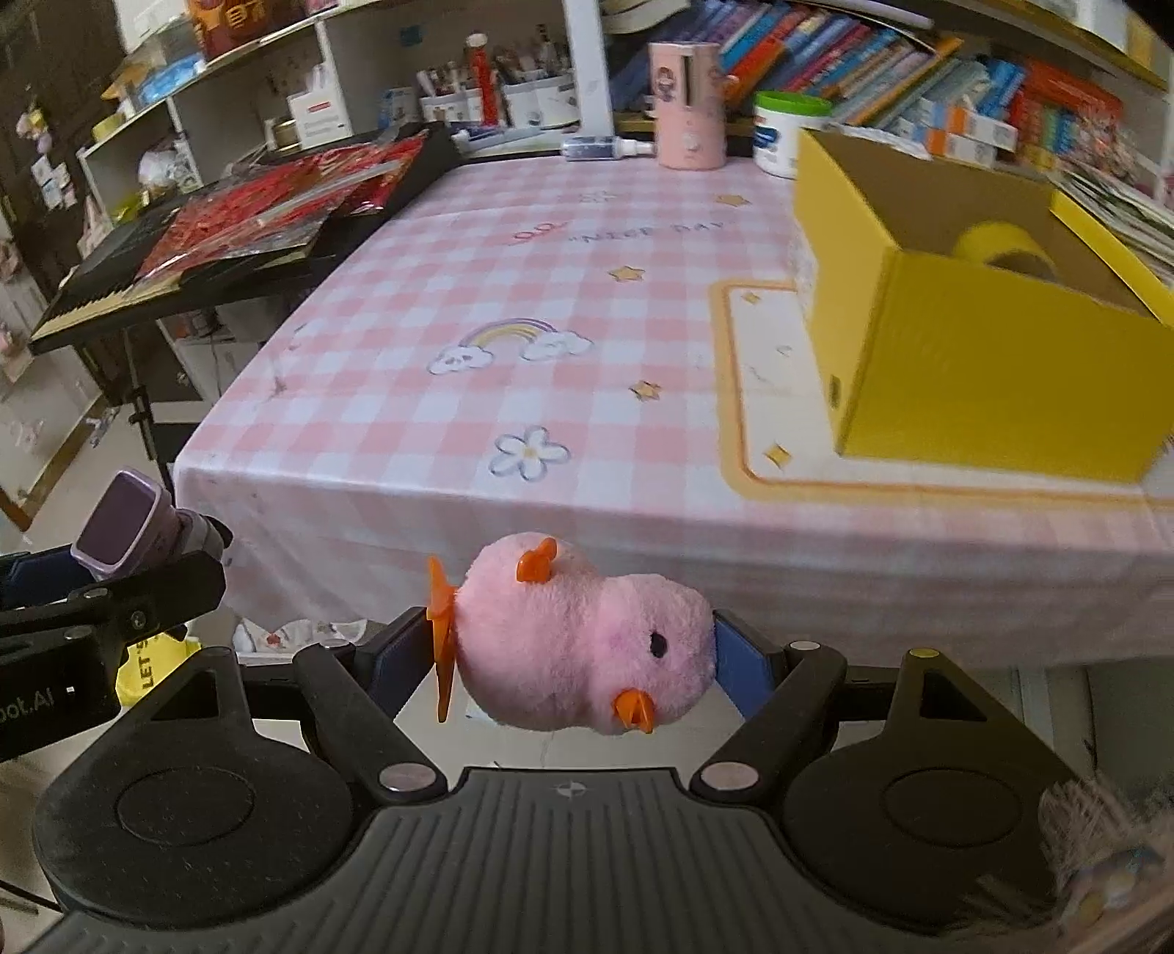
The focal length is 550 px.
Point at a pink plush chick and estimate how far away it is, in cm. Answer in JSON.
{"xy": [578, 635], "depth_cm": 11.6}
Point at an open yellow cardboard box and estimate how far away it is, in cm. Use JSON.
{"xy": [975, 307], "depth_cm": 17.3}
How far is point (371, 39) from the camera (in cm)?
67.9
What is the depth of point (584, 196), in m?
0.531
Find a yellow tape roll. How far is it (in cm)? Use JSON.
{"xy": [1006, 244], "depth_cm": 26.4}
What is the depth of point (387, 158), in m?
0.576
